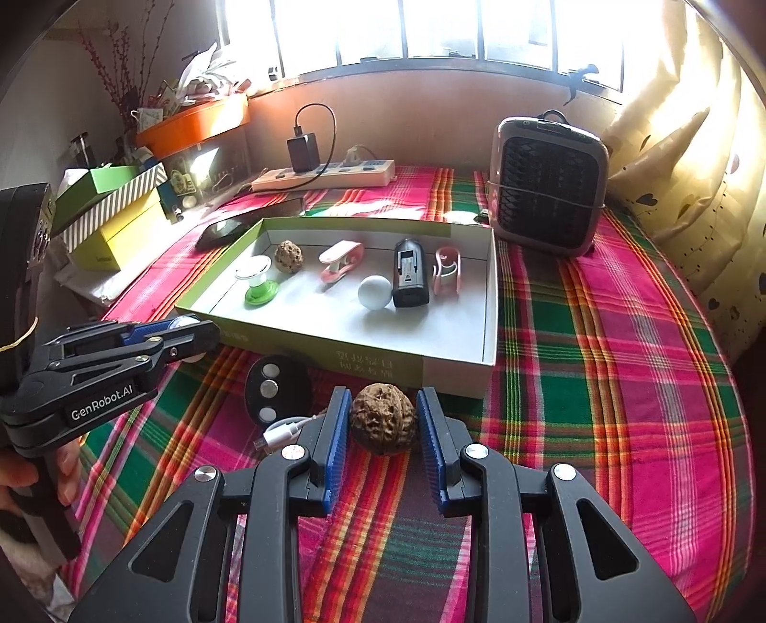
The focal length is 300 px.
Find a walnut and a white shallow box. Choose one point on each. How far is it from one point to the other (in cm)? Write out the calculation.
Walnut: at (384, 420), depth: about 10.3 cm
White shallow box: at (443, 344), depth: about 19.6 cm
Gap in the image plane: about 4.6 cm
Depth gap = 19.6 - 10.3 = 9.3 cm
Total distance = sqrt(gap in the image plane^2 + depth gap^2) = sqrt(4.6^2 + 9.3^2) = 10.4 cm
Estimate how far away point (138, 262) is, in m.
0.379
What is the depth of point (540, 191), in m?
0.223
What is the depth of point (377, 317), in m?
0.220
